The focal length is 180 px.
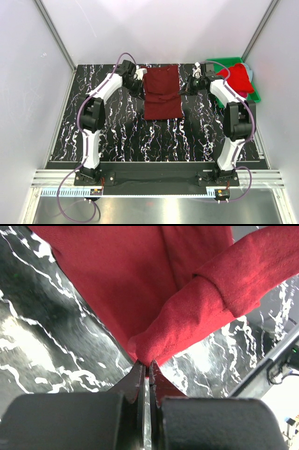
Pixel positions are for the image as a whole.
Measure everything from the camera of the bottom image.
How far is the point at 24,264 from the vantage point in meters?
0.159

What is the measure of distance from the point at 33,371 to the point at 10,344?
3.7 centimetres

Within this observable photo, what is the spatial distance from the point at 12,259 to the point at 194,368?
29.5cm

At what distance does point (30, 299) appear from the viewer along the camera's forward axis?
6.68 inches

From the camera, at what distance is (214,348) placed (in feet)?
1.123

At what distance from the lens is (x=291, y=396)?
704 millimetres

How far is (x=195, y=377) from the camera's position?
345 mm

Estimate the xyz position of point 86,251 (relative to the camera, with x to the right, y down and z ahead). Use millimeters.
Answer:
(-60, -83, 171)

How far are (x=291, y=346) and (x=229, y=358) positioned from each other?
26.7cm

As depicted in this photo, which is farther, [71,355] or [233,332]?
[233,332]

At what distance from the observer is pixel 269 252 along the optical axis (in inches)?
6.12

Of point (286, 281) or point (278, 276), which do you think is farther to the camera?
point (286, 281)

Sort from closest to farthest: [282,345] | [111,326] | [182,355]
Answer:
1. [111,326]
2. [182,355]
3. [282,345]

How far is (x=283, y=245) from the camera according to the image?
15.7cm

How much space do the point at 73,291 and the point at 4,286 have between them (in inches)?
2.22

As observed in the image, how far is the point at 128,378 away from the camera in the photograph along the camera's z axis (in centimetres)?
10.1

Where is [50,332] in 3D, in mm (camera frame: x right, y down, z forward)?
(-104, -8, 189)

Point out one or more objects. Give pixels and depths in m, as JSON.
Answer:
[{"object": "shirt", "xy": [140, 286], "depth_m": 0.212}]
